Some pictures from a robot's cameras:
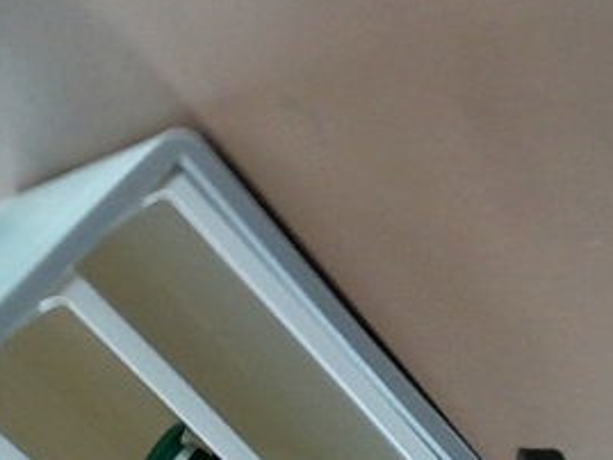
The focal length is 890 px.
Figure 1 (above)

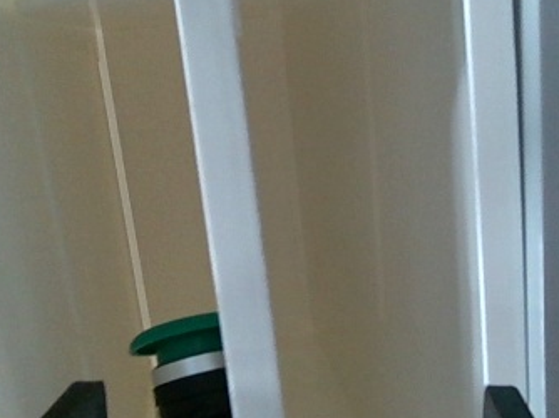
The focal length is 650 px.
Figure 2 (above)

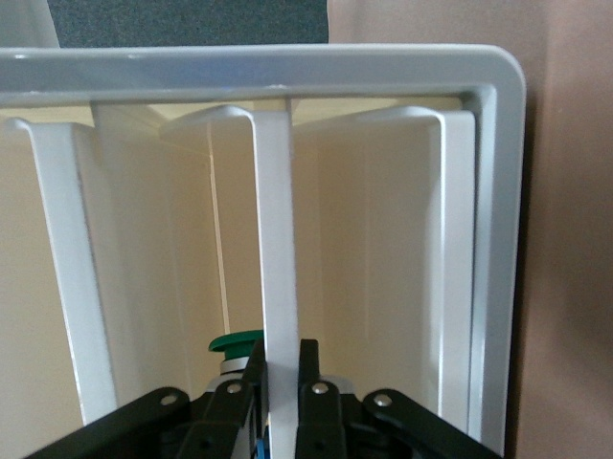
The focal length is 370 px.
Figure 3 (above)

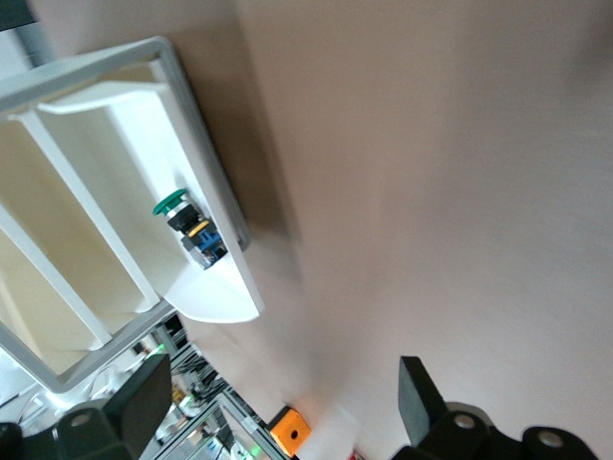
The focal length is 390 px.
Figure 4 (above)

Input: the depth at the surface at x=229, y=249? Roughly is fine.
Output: Roughly 41 centimeters from the viewpoint.
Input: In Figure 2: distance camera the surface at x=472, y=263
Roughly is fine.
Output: Estimated at 18 centimeters.
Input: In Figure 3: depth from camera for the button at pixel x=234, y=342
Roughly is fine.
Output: Around 19 centimeters.
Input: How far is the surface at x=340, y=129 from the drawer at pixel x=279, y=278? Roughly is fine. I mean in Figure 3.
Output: 9 centimeters or so.
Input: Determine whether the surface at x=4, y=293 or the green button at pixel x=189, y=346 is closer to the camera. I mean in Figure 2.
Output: The surface at x=4, y=293 is nearer.
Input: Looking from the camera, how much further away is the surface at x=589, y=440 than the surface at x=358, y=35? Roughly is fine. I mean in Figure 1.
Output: 10 centimeters farther.
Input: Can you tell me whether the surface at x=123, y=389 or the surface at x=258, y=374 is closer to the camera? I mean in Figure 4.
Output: The surface at x=123, y=389.
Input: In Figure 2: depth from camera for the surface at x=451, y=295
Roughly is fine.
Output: 22 centimeters from the camera.
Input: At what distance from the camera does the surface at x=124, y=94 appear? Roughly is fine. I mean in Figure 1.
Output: Roughly 44 centimeters from the viewpoint.
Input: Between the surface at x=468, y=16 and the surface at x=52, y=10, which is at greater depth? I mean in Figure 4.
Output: The surface at x=52, y=10, it's more distant.
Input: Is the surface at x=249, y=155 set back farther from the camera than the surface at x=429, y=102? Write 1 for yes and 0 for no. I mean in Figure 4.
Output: 1
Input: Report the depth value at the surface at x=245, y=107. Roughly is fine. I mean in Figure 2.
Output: The camera is 15 centimeters from the surface at x=245, y=107.
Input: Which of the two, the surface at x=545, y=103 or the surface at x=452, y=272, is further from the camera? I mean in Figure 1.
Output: The surface at x=452, y=272, I'd say.
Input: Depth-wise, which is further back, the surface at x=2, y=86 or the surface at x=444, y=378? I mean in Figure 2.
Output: It would be the surface at x=444, y=378.
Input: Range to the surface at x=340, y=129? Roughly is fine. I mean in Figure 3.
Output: About 18 centimeters from the camera.
